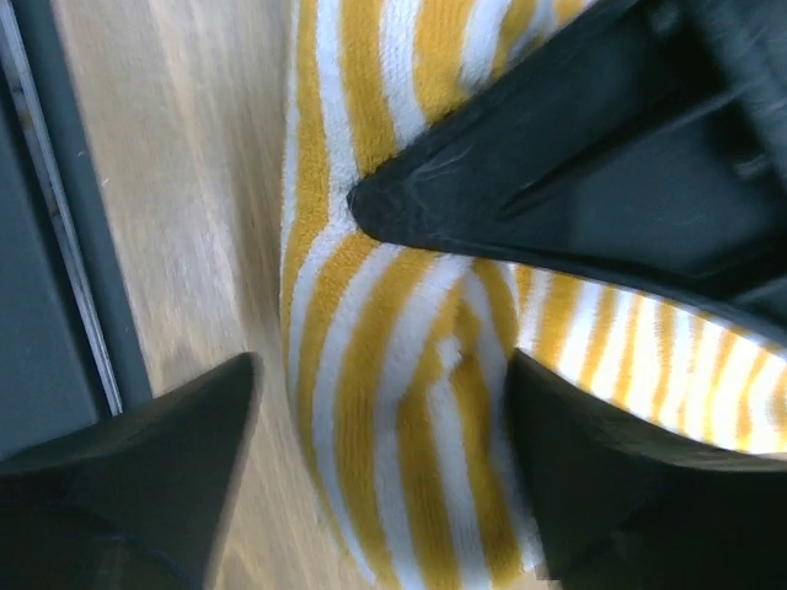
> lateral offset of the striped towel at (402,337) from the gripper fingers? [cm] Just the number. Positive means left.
-0.7
